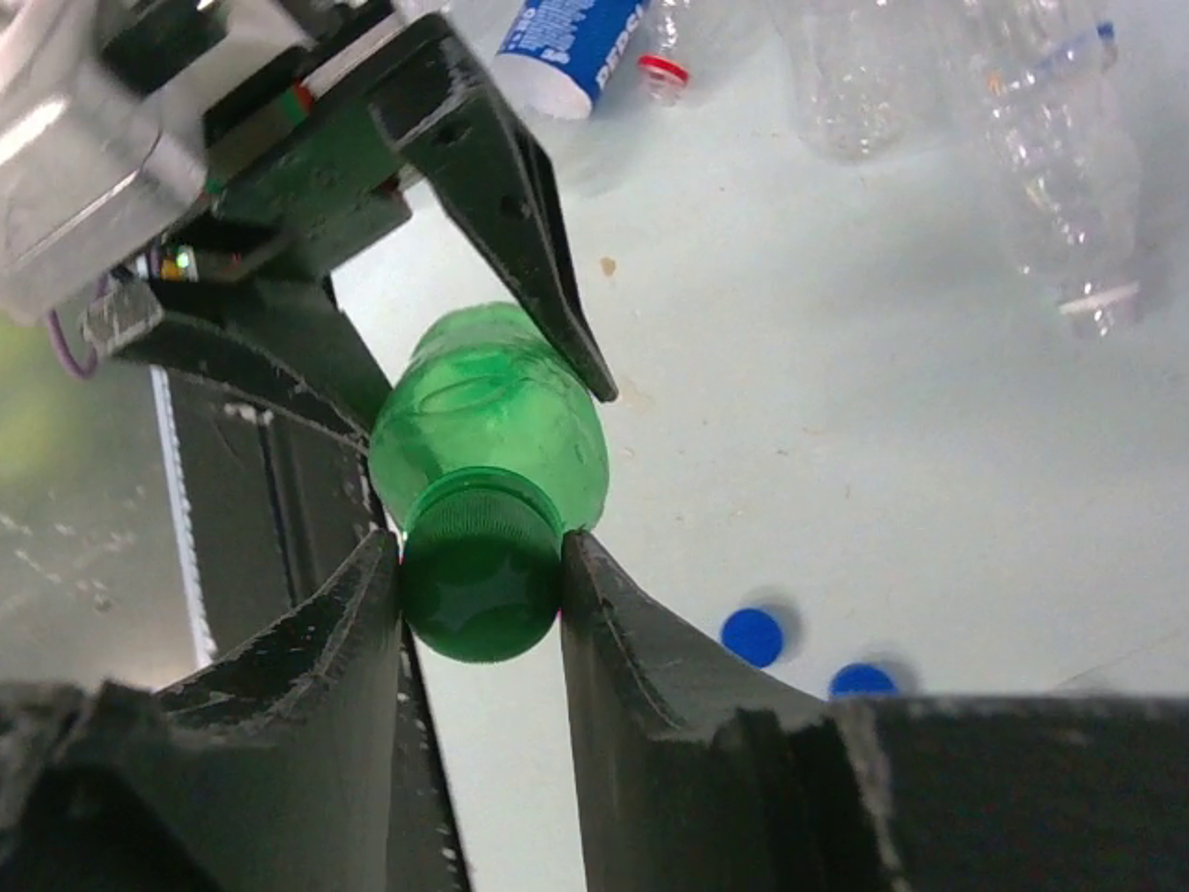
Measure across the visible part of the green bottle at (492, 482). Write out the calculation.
Real span ≈ 5.5 cm
Edge pixels: (388, 507), (607, 455)
Span in pixels = sqrt((607 - 388)^2 + (507 - 455)^2) = 225 px
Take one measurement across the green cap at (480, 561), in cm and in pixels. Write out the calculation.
Real span ≈ 3.4 cm
Edge pixels: (478, 662), (483, 469)
Span in pixels = sqrt((483 - 478)^2 + (662 - 469)^2) = 193 px
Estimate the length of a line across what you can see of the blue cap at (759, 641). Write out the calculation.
Real span ≈ 3.0 cm
Edge pixels: (732, 614), (777, 659)
Span in pixels = sqrt((777 - 732)^2 + (659 - 614)^2) = 64 px
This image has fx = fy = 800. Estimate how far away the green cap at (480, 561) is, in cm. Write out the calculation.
Depth = focal length * real span / span in pixels = 800 * 3.4 / 193 = 14.1 cm
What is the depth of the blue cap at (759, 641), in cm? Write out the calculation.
Depth = focal length * real span / span in pixels = 800 * 3.0 / 64 = 37.5 cm
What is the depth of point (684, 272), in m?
0.450
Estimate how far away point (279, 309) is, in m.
0.223
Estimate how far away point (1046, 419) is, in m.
0.388
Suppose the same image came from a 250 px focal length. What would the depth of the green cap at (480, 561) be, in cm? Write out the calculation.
Depth = focal length * real span / span in pixels = 250 * 3.4 / 193 = 4.4 cm
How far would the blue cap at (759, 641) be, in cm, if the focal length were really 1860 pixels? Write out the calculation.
Depth = focal length * real span / span in pixels = 1860 * 3.0 / 64 = 87.2 cm
